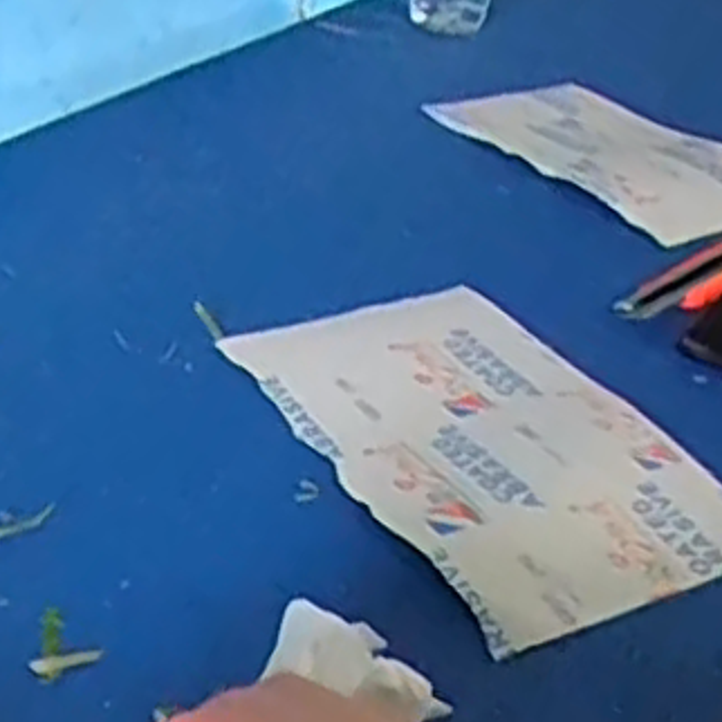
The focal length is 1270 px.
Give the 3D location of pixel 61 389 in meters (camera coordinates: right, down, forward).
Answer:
(-0.133, 0.012, 0.569)

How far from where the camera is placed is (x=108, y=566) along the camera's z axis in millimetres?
469

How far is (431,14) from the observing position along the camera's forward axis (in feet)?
3.574

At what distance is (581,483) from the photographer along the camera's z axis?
1.692ft

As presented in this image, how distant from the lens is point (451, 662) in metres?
0.434

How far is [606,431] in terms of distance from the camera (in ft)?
1.818

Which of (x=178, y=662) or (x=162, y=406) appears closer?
(x=178, y=662)

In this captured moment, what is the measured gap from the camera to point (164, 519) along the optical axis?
0.494m

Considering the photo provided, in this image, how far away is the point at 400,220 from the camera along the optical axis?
30.70 inches

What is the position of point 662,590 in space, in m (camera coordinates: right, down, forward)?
(0.113, 0.086, 0.478)

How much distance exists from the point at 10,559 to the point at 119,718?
89 millimetres

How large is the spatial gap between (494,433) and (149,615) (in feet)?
0.572

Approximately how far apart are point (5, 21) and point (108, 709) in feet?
5.630

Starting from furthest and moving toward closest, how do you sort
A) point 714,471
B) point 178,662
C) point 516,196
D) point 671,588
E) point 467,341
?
point 516,196
point 467,341
point 714,471
point 671,588
point 178,662

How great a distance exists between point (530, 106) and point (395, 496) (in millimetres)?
498

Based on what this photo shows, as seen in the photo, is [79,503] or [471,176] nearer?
[79,503]

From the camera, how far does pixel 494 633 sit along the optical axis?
1.469 feet

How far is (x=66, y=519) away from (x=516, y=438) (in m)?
0.190

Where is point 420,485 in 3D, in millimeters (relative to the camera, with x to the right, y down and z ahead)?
(24, 50, 512)

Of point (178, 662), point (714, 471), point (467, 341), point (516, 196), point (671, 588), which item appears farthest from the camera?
point (516, 196)

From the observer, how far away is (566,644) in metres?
0.451

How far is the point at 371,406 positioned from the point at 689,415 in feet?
0.479

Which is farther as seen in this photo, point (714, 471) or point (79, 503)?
point (714, 471)
